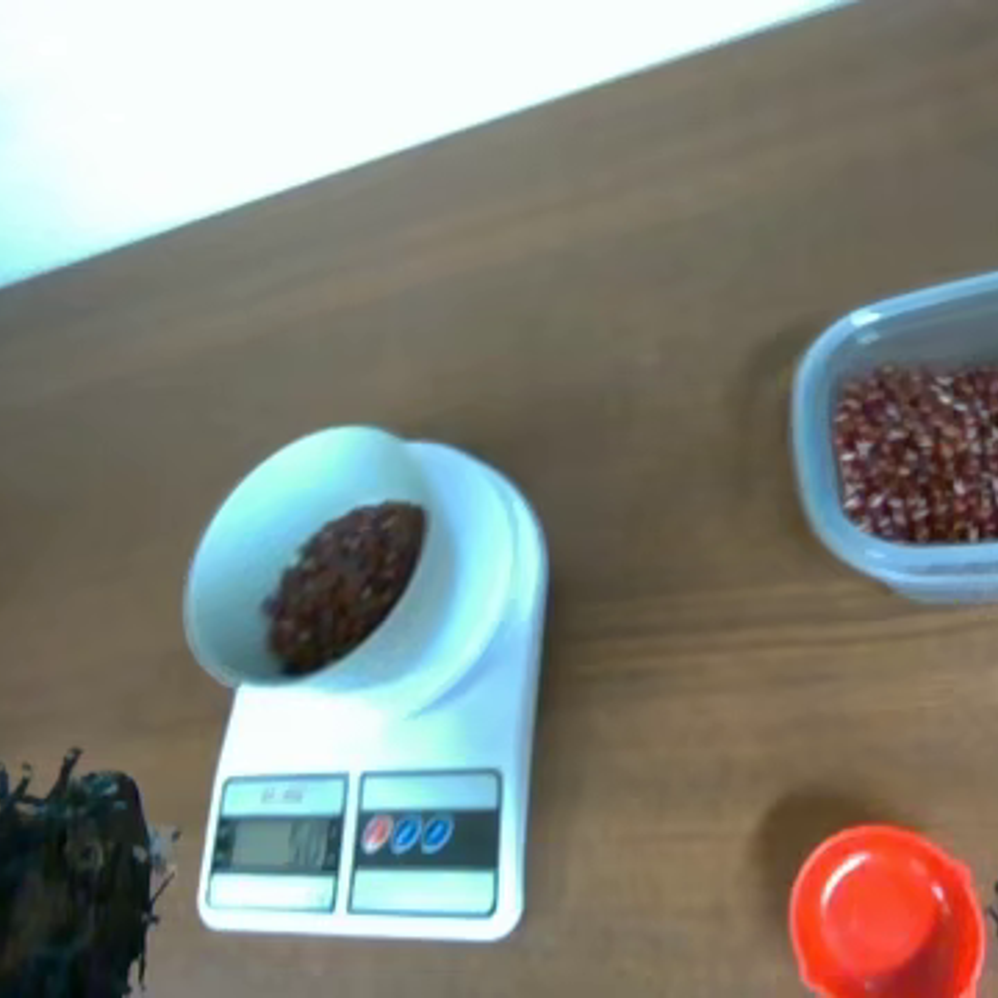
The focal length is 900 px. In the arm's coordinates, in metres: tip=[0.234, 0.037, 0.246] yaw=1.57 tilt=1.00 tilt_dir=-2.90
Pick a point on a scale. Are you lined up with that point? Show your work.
Scale: at (372, 774)
Where the gripper would land if it went straight down: (854, 957)
Gap right in the picture ≈ -0.192 m
Gap up in the picture ≈ 0.074 m
Picture right, in the arm's axes = (cos(yaw), sin(yaw)) = (cos(1.57), sin(1.57)) = (0.001, 1.000)
Picture up, in the arm's axes = (-sin(yaw), cos(yaw)) = (-1.000, 0.001)
Move = gap right × picture right + gap up × picture up = -0.192 × (0.001, 1.000) + 0.074 × (-1.000, 0.001) = (-0.074, -0.192) m
Goal = tip + move = (0.234, 0.037) + (-0.074, -0.192) = (0.160, -0.155) m
Length of the move = √((-0.074)² + (-0.192)²) = 0.206 m
Lined up (within 0.02 m)? 0.206 ≥ 0.02, so no
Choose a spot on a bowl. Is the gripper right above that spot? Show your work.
Bowl: at (977, 320)
Where the gripper would land if it went straight down: (854, 957)
Gap right in the picture ≈ 0.078 m
Gap up in the picture ≈ 0.213 m
Picture right, in the arm's axes = (cos(yaw), sin(yaw)) = (cos(1.57), sin(1.57)) = (0.001, 1.000)
Picture up, in the arm's axes = (-sin(yaw), cos(yaw)) = (-1.000, 0.001)
Move = gap right × picture right + gap up × picture up = 0.078 × (0.001, 1.000) + 0.213 × (-1.000, 0.001) = (-0.213, 0.078) m
Goal = tip + move = (0.234, 0.037) + (-0.213, 0.078) = (0.021, 0.115) m
Length of the move = √((-0.213)² + 0.078²) = 0.227 m
Lined up (within 0.02 m)? 0.227 ≥ 0.02, so no
